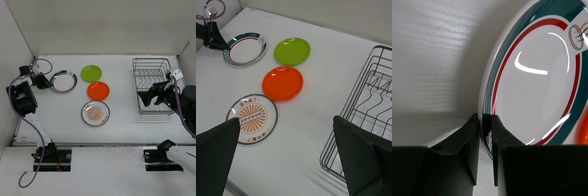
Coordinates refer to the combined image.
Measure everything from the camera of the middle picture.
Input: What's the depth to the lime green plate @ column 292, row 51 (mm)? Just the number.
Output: 669
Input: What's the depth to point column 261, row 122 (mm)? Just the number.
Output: 534
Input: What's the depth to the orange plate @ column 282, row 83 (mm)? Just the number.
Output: 594
